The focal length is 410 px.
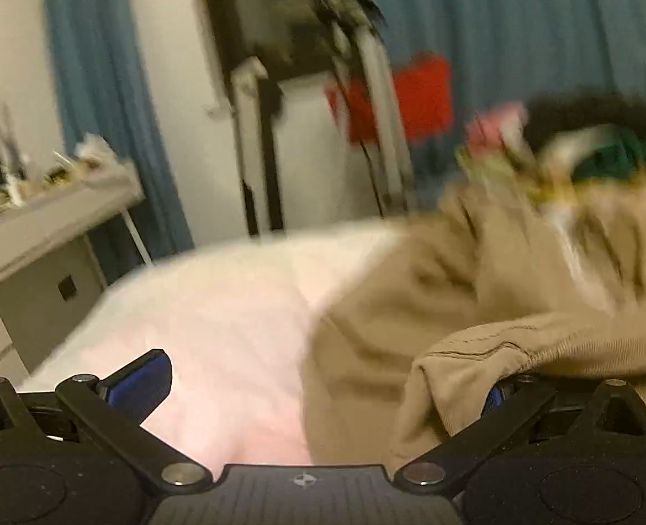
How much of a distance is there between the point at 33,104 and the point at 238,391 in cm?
201.2

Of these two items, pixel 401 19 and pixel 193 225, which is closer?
pixel 401 19

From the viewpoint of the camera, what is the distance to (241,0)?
1526 mm

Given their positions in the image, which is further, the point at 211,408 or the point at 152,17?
the point at 152,17

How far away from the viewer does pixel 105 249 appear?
175.4cm

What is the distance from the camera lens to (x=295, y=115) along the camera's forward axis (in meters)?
1.532

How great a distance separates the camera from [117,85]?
164.5cm

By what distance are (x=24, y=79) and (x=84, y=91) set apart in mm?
335

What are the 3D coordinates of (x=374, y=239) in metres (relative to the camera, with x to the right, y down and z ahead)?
(0.060, -0.027, 0.478)

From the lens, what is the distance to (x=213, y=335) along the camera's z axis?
13.66 inches

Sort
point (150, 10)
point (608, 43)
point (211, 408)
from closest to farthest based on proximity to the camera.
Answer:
point (211, 408), point (608, 43), point (150, 10)

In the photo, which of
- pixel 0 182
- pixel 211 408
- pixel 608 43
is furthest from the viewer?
pixel 0 182

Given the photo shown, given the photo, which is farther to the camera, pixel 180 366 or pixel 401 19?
pixel 401 19

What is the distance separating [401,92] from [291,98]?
0.616 metres

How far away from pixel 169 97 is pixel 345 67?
1079 millimetres

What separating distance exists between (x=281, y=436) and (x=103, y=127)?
1.959 meters

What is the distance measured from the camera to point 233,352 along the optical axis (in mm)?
322

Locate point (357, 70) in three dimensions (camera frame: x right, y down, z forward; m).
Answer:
(0.089, -0.472, 0.936)

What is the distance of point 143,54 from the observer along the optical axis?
163.2 cm

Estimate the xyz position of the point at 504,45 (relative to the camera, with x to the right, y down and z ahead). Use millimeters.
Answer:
(607, -708, 1120)

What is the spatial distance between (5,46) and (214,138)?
1182 mm

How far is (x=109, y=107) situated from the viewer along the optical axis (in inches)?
65.79

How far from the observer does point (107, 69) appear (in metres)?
1.609
